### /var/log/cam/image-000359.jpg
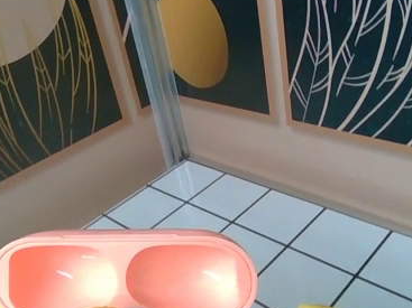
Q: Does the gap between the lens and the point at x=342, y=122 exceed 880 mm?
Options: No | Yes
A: No
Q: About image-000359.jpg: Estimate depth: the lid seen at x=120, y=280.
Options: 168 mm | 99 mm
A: 99 mm
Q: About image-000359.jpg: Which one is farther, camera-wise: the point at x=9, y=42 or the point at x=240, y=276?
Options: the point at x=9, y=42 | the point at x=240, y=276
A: the point at x=9, y=42
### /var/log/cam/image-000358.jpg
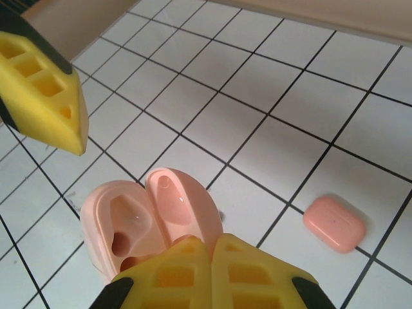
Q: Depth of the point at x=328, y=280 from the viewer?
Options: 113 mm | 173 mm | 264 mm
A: 264 mm
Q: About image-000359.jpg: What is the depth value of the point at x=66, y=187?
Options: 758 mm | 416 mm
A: 758 mm
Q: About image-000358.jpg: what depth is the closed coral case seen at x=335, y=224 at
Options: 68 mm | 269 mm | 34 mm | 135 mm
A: 269 mm
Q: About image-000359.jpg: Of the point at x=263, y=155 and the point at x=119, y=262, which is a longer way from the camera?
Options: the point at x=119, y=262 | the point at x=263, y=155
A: the point at x=263, y=155
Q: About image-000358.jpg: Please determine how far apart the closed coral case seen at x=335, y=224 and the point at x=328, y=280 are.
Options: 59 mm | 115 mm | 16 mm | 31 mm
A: 59 mm
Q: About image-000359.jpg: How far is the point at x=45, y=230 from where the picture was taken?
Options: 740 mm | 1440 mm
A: 740 mm
